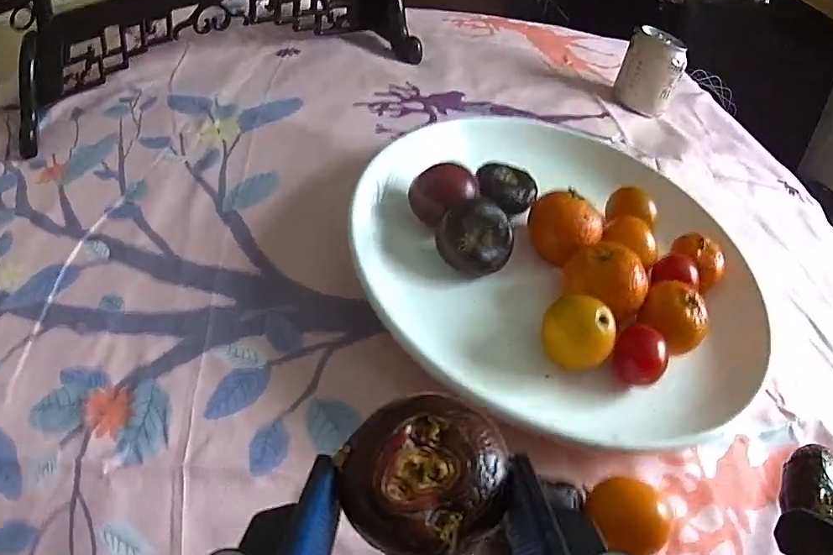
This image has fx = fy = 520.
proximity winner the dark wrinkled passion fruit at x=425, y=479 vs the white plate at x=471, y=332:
The dark wrinkled passion fruit.
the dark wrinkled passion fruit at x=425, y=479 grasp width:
0.039 metres.
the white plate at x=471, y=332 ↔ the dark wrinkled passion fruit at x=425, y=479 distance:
0.153 metres.
